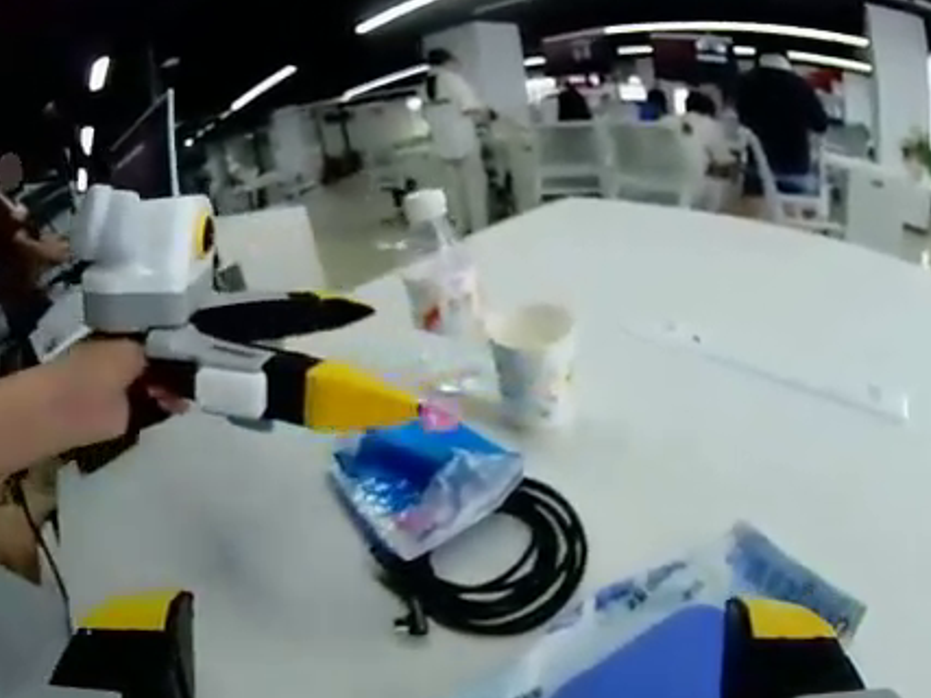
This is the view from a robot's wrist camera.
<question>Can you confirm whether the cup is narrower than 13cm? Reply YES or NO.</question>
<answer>YES</answer>
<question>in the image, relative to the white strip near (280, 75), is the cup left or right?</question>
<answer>right</answer>
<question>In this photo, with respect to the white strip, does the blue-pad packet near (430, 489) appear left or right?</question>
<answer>right</answer>
